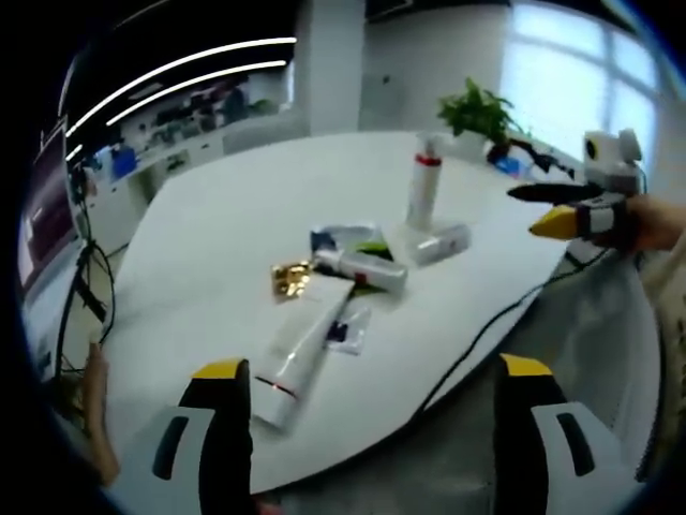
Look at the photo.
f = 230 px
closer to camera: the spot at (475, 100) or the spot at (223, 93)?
spot at (475, 100)
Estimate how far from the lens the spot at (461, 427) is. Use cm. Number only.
16.5
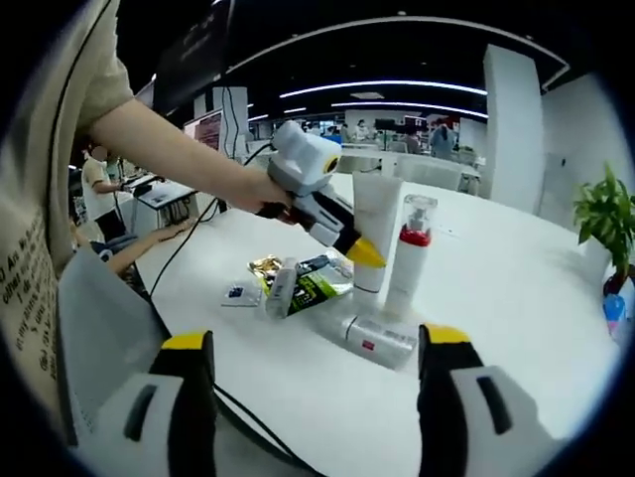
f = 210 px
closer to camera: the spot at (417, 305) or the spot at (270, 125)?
spot at (417, 305)
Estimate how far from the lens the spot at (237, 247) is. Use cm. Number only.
47.2
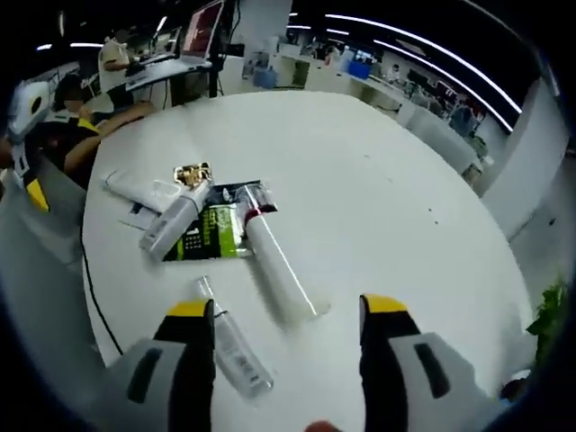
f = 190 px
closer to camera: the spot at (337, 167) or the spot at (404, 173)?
spot at (337, 167)
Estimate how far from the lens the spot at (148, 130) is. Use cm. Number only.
35.4
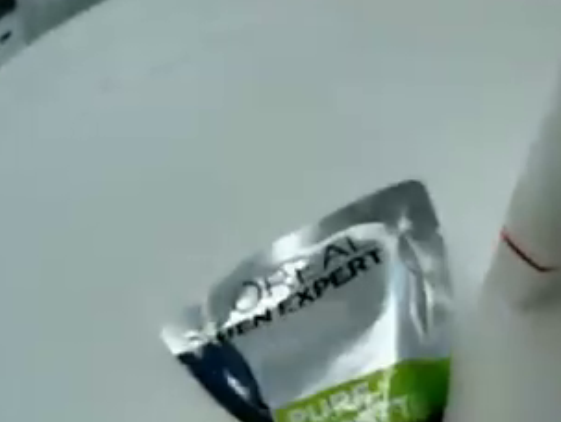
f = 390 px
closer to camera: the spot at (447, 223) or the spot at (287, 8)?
spot at (447, 223)
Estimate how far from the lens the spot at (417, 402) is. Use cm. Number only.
9.6
